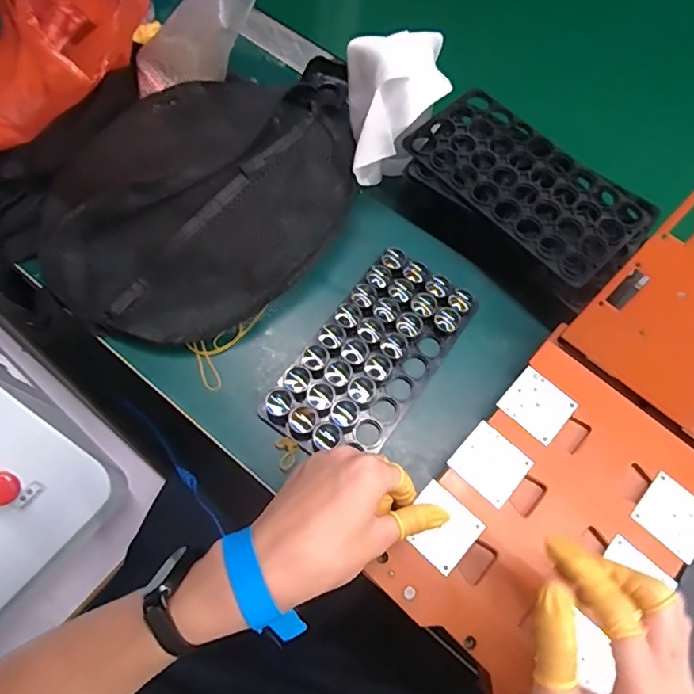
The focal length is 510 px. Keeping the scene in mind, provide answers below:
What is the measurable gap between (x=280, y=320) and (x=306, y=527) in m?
0.20

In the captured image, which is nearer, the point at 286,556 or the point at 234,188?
the point at 286,556

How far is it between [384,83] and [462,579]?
0.38m

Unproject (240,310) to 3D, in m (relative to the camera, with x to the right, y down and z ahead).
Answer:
(-0.092, -0.031, 0.439)

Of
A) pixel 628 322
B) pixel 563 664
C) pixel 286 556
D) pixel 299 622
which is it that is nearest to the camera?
pixel 563 664

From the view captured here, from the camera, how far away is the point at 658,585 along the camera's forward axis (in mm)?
258

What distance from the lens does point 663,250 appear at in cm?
34.6

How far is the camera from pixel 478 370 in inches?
17.24

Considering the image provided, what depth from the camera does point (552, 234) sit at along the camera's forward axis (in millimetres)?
413

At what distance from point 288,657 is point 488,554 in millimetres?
285

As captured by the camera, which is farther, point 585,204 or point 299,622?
point 585,204

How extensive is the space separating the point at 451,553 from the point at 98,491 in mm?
357

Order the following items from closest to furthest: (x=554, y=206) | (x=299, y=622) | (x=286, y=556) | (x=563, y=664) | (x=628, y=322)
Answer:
(x=563, y=664) → (x=286, y=556) → (x=299, y=622) → (x=628, y=322) → (x=554, y=206)

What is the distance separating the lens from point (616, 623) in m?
0.25

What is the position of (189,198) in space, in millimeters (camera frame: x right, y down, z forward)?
(-141, -133, 457)

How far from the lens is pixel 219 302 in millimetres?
438

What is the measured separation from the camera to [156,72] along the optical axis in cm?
50.9

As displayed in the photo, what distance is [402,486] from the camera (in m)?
0.35

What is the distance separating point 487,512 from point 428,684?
240 millimetres

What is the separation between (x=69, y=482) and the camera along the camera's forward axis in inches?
19.40

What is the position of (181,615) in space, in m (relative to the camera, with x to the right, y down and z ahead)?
(-0.097, 0.158, 0.299)

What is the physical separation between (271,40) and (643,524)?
1.986 ft
